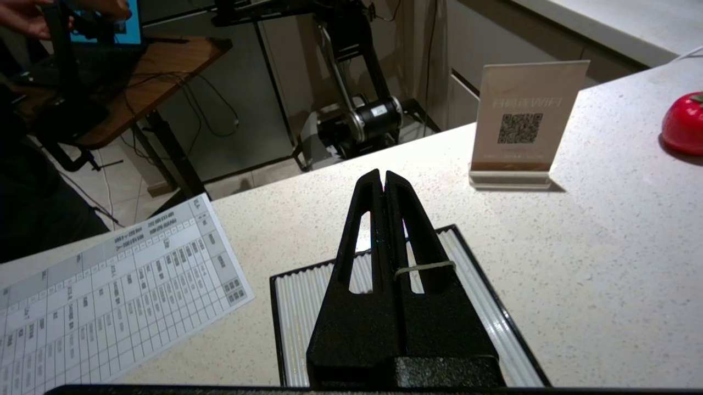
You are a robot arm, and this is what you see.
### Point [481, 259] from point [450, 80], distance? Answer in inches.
around 49.3 in

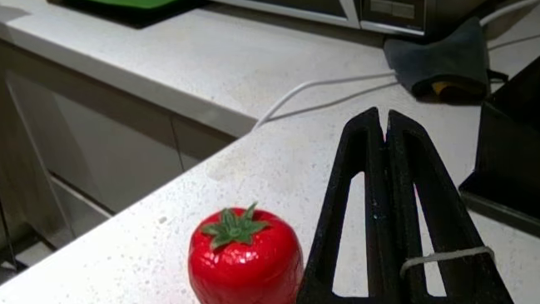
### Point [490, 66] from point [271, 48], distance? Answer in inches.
around 11.7 in

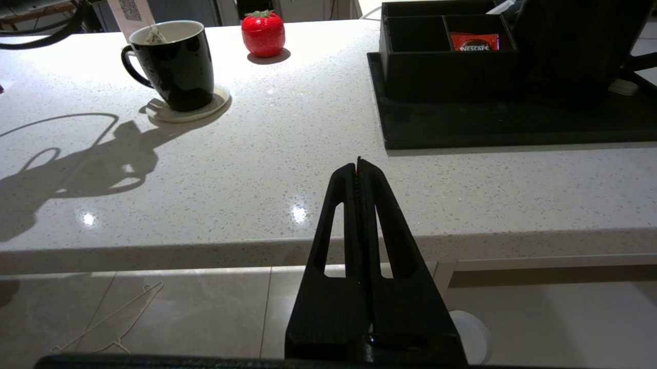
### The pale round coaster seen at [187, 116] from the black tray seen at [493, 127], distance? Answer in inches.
around 14.8 in

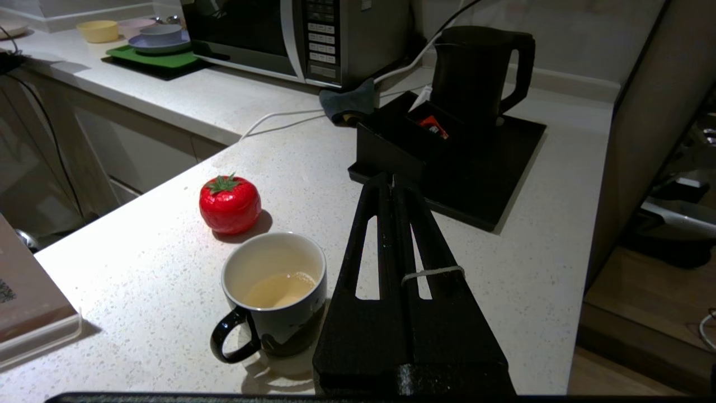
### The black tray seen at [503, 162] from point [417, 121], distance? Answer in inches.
around 6.5 in

